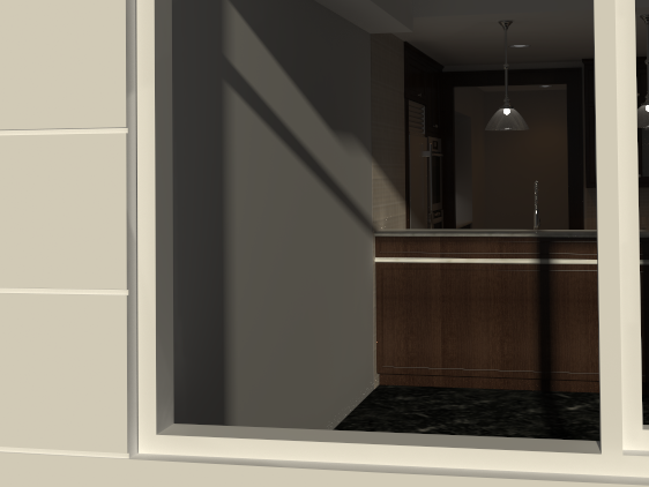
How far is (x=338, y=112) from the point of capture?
6.22 meters

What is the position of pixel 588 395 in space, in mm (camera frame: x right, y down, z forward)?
(1775, 1016, 6915)

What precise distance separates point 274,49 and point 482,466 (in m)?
2.50

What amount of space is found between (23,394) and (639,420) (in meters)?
2.01

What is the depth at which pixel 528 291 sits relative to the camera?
6992 millimetres

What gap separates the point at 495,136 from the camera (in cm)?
1371

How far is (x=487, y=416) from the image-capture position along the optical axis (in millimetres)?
6400

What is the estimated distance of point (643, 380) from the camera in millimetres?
6822

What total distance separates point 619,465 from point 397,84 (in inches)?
207

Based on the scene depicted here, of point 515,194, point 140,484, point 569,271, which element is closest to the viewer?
point 140,484

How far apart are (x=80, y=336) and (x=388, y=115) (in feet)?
15.0

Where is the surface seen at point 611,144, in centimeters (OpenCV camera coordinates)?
(88, -30, 308)

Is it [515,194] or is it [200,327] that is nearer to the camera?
[200,327]

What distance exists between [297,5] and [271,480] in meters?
2.85

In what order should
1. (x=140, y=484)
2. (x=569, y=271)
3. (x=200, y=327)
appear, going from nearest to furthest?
(x=140, y=484) < (x=200, y=327) < (x=569, y=271)

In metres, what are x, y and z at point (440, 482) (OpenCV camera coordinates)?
(0.36, 0.73, 3.20)

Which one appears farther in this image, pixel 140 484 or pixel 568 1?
pixel 568 1

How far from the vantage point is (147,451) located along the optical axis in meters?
3.51

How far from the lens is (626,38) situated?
3103 millimetres

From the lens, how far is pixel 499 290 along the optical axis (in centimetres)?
704

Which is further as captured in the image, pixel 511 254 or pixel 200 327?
pixel 511 254

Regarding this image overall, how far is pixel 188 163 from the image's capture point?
156 inches

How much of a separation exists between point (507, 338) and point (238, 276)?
3.04 m
